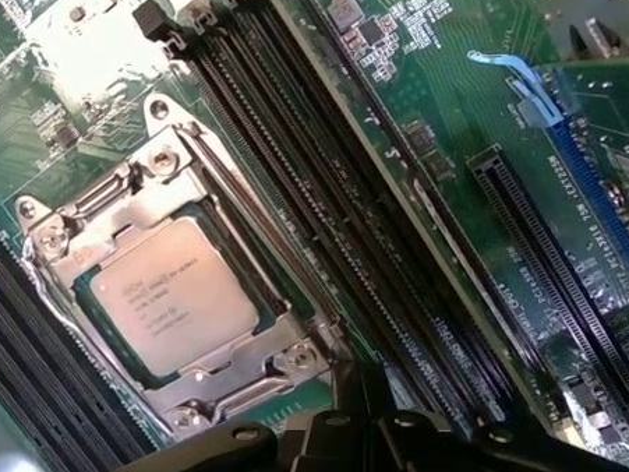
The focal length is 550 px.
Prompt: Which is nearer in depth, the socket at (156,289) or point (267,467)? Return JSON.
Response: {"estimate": "point (267,467)"}

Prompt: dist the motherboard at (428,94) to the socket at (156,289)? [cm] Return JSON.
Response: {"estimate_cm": 9.4}

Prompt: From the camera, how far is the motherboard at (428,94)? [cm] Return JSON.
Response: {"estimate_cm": 13.9}

